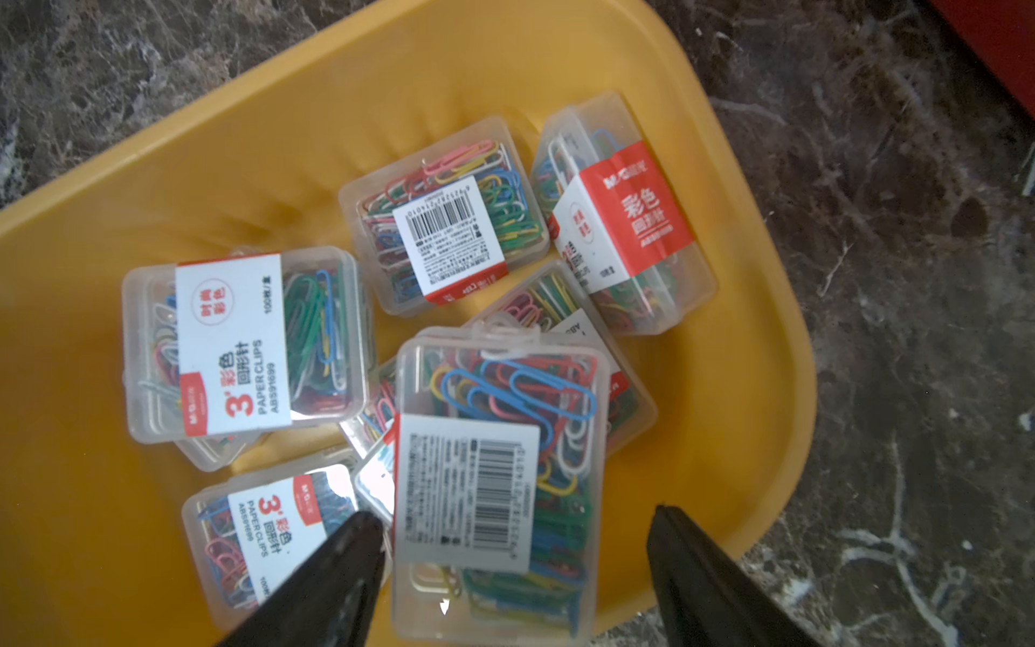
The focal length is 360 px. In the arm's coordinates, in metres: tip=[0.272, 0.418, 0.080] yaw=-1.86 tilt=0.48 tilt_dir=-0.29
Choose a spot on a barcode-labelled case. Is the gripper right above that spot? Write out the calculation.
Barcode-labelled case: pixel (497, 448)
Where the gripper would land: (518, 528)
Error right in the image ~ -0.004 m
Error up in the image ~ 0.024 m
Image right, in the arm's axes = (cos(yaw), sin(yaw)) = (cos(-1.86), sin(-1.86)) = (-0.285, -0.958)
Image up, in the arm's axes = (-sin(yaw), cos(yaw)) = (0.958, -0.285)
Move = error right * image right + error up * image up = -0.004 * (-0.285, -0.958) + 0.024 * (0.958, -0.285) = (0.024, -0.003) m
New position = tip + move = (0.272, 0.418) + (0.024, -0.003) = (0.296, 0.415) m
Distance to move = sqrt(0.024**2 + (-0.003)**2) = 0.024 m
Lined up (within 0.02 m)? 0.024 >= 0.02, so no
